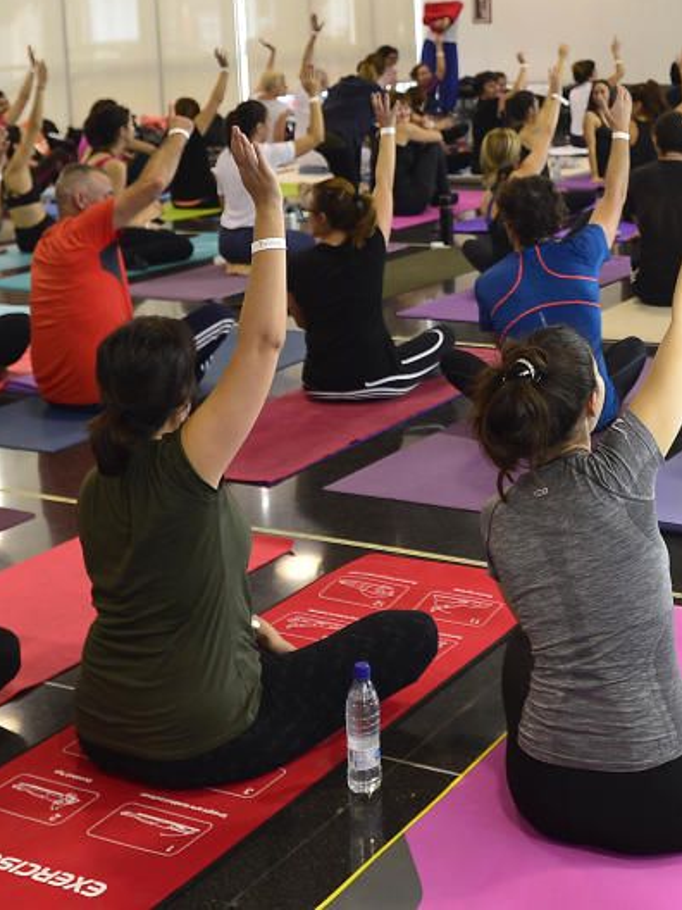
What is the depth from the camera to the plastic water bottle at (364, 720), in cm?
330.3
